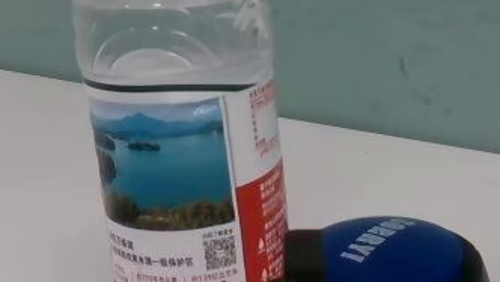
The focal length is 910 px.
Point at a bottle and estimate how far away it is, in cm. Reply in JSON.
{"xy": [172, 29], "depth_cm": 27.1}
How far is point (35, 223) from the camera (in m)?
0.510
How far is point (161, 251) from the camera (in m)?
0.289
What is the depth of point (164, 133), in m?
0.276
